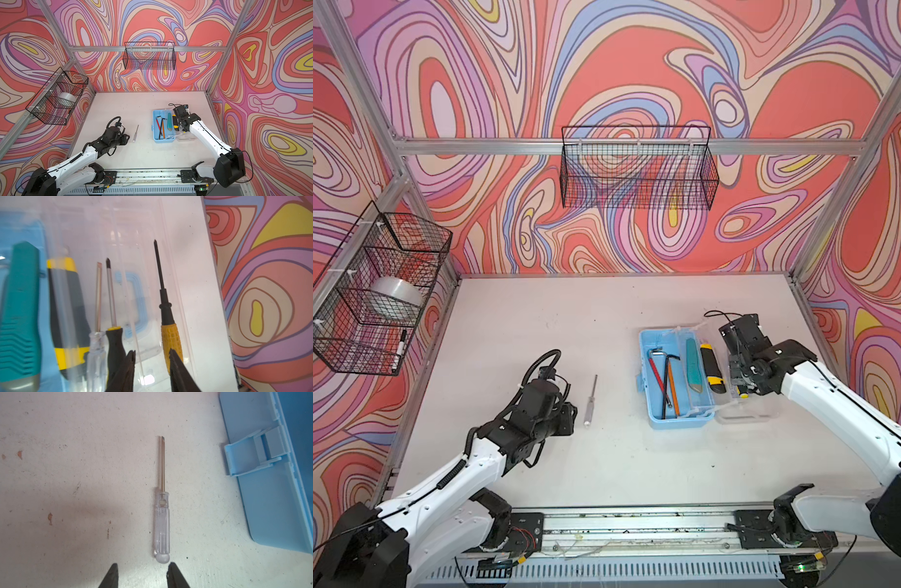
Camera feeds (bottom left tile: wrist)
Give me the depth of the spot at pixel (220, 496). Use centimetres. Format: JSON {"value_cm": 22.1}
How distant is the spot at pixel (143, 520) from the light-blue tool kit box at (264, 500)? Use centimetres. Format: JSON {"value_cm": 17.0}
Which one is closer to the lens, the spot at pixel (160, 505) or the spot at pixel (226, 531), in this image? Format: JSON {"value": "spot at pixel (160, 505)"}
